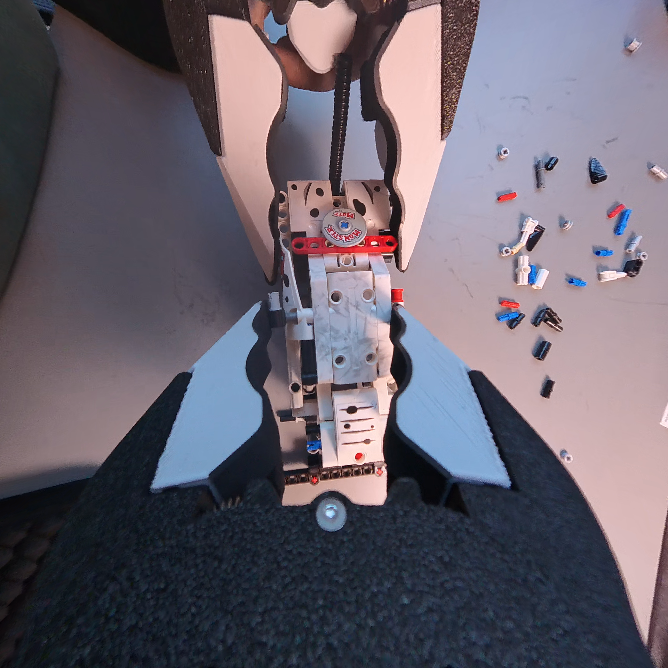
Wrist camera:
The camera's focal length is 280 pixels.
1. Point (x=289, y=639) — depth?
Roughly 38 mm from the viewpoint.
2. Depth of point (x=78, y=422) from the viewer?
I'd say 204 mm.
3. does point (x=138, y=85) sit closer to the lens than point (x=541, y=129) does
Yes
